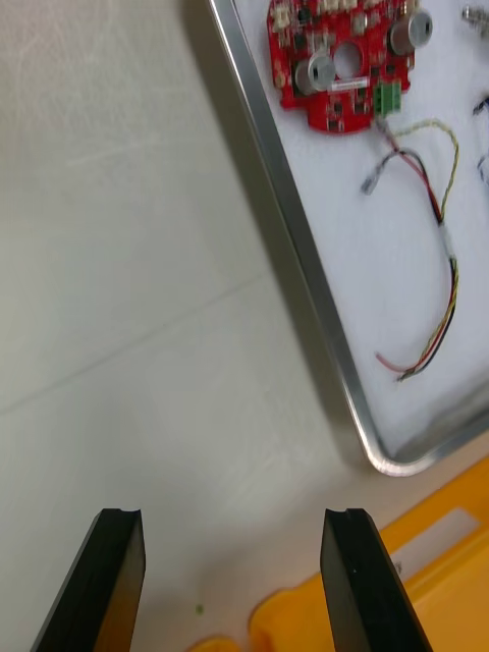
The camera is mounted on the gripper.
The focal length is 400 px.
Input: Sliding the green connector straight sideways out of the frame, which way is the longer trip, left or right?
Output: left
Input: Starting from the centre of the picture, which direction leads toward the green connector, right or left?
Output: right
